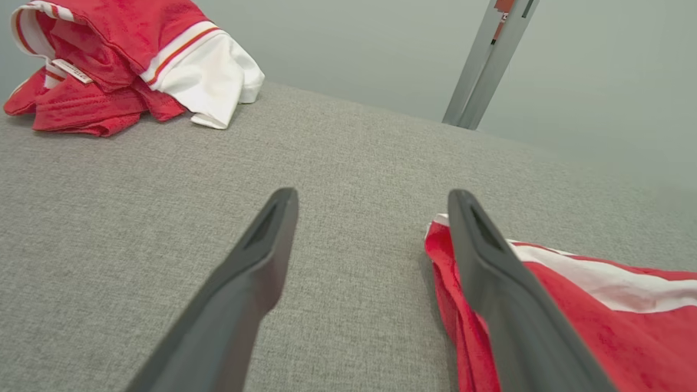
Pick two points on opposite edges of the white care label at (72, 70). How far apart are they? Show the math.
True size ≈ 2.9 cm
Edges: (55, 59), (91, 82)
Size in pixels = √((91 - 55)² + (82 - 59)²) = 43 px
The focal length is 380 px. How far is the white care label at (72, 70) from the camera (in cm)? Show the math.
Distance from the camera = focal length × true size / size in pixels = 380 × 2.9 / 43 = 25.6 cm
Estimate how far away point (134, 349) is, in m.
0.169
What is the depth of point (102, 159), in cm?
25.9
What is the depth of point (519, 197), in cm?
33.7
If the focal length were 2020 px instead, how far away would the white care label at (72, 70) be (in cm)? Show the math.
Distance from the camera = focal length × true size / size in pixels = 2020 × 2.9 / 43 = 136.2 cm
